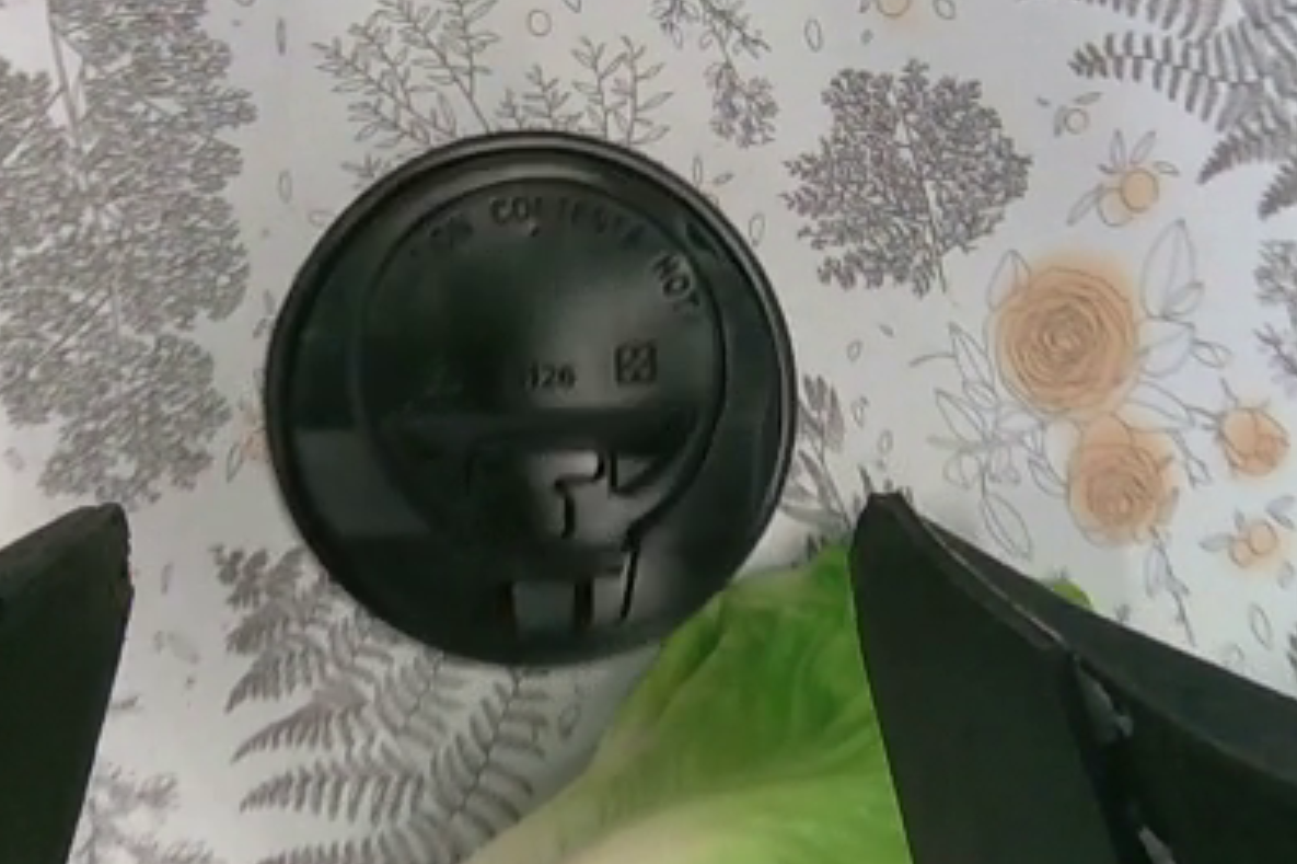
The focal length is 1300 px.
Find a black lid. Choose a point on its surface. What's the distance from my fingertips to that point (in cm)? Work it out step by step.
Where the fingertips would meet: pixel (491, 535), depth ≈ 14.9 cm
Black lid: pixel (536, 356), depth ≈ 20.6 cm
Forward = object depth − fingertip depth = 20.6 − 14.9 = 5.7 cm
Right of the fingertips ≈ 0.7 cm
Down from the fingertips ≈ -2.1 cm
Total distance = √(forward² + right² + down²) = √(5.7² + 0.7² + (-2.1)²) = 6.1 cm
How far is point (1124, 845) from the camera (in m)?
0.085
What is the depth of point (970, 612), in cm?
11.2
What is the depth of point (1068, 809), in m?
0.093
